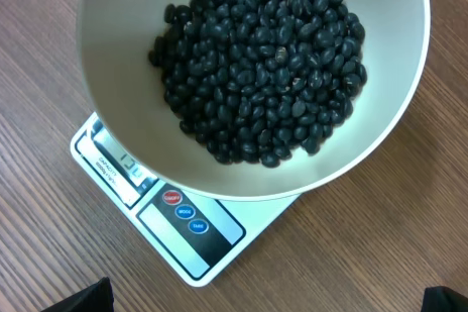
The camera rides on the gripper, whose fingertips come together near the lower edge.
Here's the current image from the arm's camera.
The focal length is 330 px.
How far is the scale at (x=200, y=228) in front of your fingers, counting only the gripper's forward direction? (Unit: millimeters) 127 millimeters from the fingertips.
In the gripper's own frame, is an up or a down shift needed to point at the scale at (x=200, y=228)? For pointing at the scale at (x=200, y=228), the required vertical shift in the tool frame is down.
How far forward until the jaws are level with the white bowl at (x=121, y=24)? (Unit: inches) About 5.0 inches along the axis.
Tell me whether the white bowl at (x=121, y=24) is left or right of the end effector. Left, judging by the image.
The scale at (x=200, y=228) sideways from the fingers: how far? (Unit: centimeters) Roughly 5.2 centimeters to the left for the scale at (x=200, y=228).
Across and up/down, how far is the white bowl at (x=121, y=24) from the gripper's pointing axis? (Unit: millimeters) The alignment correction needed for the white bowl at (x=121, y=24) in the end effector's frame is 85 millimeters to the left and 75 millimeters up.
